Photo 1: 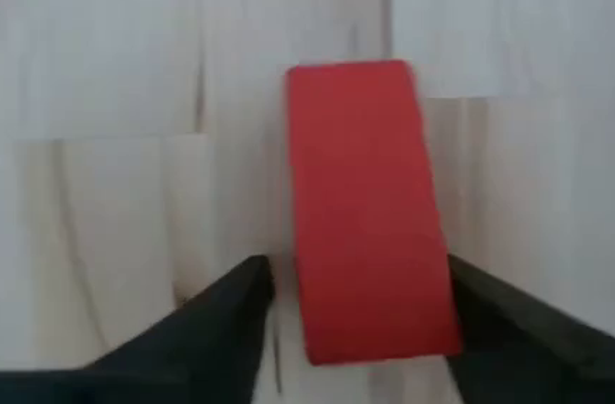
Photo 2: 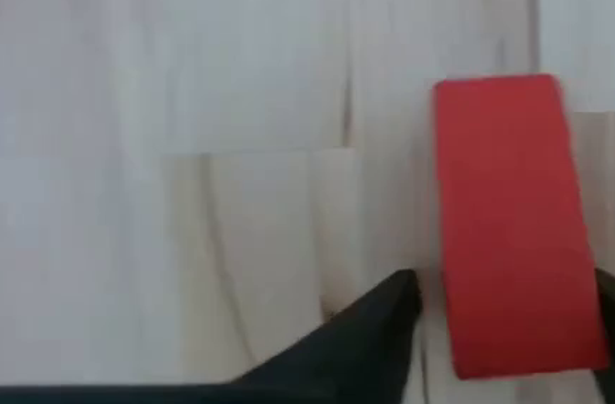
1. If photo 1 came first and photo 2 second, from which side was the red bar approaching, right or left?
Left
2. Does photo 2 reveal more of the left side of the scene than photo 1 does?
Yes
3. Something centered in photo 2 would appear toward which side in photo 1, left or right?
Left
